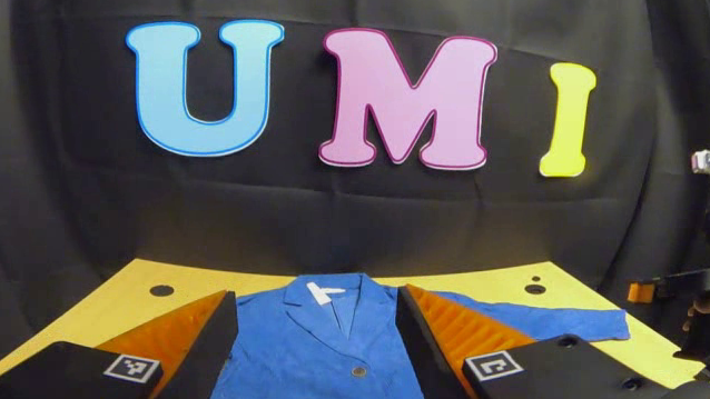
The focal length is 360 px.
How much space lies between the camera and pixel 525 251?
81.6 centimetres

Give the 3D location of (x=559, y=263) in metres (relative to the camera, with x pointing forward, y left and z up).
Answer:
(0.841, -0.553, -0.221)

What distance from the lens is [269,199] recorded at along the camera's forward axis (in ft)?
2.388

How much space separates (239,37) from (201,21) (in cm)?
9.1

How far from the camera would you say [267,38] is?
1.894ft

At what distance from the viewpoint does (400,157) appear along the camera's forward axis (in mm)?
696

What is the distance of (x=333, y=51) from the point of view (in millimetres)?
610

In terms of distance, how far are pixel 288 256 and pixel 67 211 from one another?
0.589 meters

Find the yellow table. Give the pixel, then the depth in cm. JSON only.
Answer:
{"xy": [125, 291], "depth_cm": 58.0}

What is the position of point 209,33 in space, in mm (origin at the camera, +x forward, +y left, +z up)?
(568, 276, 355)

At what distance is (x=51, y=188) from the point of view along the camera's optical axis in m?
0.646

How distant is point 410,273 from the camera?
0.818 m

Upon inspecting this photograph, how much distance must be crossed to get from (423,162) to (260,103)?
34.7 cm

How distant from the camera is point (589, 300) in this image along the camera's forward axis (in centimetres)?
63.2

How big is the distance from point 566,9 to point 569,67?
0.154 meters
